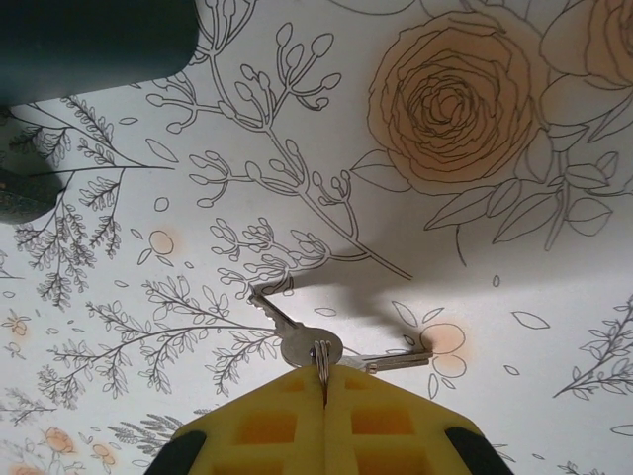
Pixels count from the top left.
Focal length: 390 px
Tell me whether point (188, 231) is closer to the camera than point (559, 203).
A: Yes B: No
B: No

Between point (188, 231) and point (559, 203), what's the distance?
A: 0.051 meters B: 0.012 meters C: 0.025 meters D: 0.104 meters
D: 0.104 meters

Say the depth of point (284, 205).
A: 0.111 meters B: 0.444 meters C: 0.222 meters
A: 0.111 meters

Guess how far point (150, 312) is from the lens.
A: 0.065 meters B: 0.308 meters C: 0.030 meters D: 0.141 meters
D: 0.141 meters

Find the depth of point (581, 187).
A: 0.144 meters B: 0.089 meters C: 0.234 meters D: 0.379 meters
B: 0.089 meters

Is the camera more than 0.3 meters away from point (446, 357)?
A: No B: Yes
A: No

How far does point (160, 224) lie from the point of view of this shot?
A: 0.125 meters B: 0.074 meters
A: 0.125 meters

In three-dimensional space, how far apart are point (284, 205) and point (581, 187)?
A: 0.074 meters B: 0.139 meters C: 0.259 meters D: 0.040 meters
A: 0.074 meters

